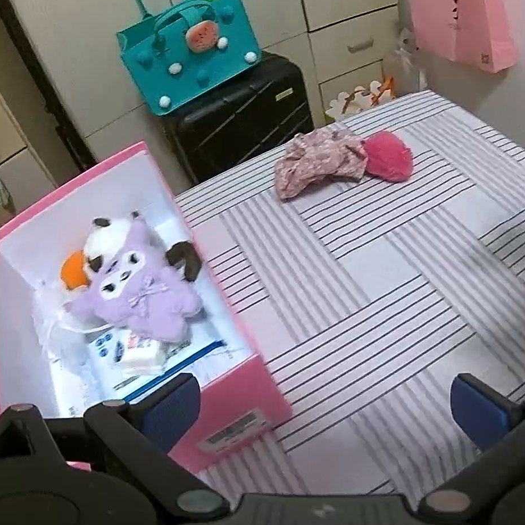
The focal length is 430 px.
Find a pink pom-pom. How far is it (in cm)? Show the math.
Location: (389, 157)
Edge pixels: (366, 159), (412, 154)
Apparent size = √((412 - 366)² + (159 - 154)²) = 46 px
Real size ≈ 4.9 cm
Depth = focal length × real size / apparent size = 430 × 4.9 / 46 = 45.8 cm
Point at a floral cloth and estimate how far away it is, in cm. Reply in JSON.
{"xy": [317, 159], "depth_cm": 41.0}
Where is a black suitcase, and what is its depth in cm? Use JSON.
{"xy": [249, 111], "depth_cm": 91.9}
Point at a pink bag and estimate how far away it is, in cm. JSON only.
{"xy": [459, 20], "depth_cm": 87.8}
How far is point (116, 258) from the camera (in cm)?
33.2
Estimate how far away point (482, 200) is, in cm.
41.2
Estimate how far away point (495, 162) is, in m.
0.45
